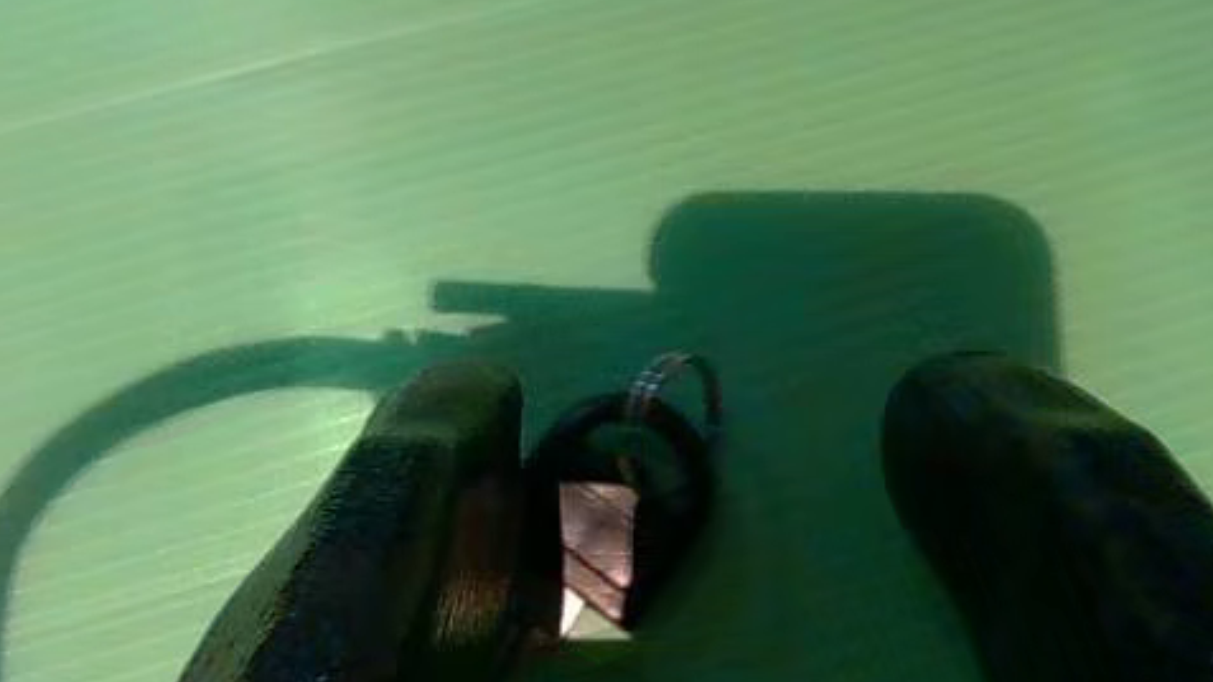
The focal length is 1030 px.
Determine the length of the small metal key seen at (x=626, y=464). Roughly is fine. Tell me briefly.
Measured end to end, the small metal key seen at (x=626, y=464) is approximately 1 inch.
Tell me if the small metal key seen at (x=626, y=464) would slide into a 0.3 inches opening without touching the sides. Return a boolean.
False
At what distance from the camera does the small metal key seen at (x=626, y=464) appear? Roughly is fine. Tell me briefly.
The small metal key seen at (x=626, y=464) is at a depth of 4 inches.
